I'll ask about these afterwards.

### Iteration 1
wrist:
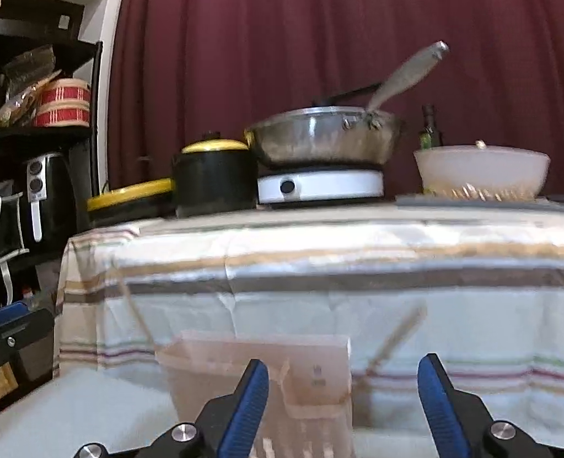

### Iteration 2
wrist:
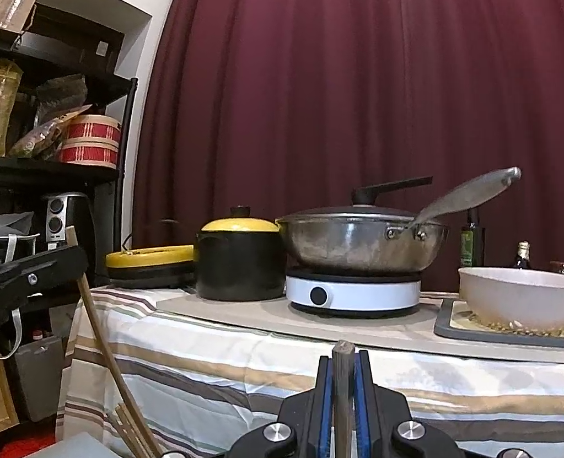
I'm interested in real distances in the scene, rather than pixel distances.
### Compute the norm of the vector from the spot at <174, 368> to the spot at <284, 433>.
about 517 millimetres

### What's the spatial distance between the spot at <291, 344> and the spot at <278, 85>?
about 899 millimetres

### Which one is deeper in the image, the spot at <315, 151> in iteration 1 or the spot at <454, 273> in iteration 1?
the spot at <315, 151> in iteration 1

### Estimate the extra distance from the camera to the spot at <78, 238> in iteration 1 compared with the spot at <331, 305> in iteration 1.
about 374 millimetres

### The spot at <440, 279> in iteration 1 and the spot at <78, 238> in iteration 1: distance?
about 886 millimetres

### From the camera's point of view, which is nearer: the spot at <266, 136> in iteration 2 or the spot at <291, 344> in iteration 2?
the spot at <291, 344> in iteration 2

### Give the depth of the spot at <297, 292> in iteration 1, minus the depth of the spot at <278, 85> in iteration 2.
-621 millimetres

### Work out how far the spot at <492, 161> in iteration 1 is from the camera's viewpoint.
about 400 millimetres

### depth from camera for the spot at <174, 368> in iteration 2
about 518 millimetres

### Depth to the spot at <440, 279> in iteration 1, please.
about 377 millimetres

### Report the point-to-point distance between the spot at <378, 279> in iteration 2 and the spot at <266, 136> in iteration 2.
about 730 millimetres

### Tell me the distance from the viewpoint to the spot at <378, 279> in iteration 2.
about 510 millimetres

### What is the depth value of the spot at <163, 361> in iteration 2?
about 534 millimetres

